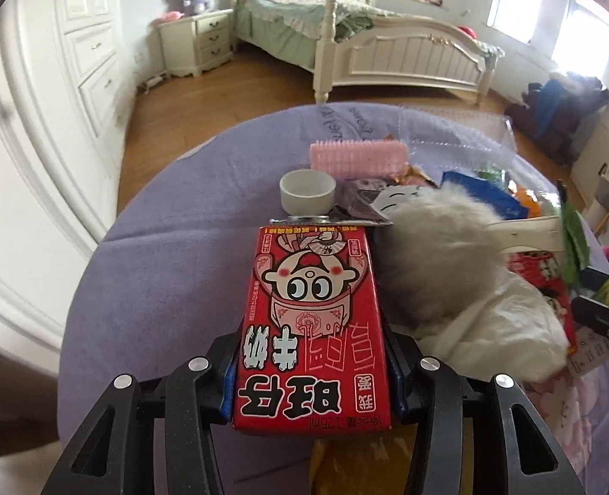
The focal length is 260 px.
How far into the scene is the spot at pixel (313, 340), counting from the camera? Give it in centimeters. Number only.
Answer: 9
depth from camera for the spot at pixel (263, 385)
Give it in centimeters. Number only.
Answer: 8
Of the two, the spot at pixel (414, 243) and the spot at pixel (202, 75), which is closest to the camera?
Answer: spot at pixel (414, 243)
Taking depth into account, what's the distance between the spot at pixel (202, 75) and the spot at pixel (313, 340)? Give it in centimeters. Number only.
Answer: 239
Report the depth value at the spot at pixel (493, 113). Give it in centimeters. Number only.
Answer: 181
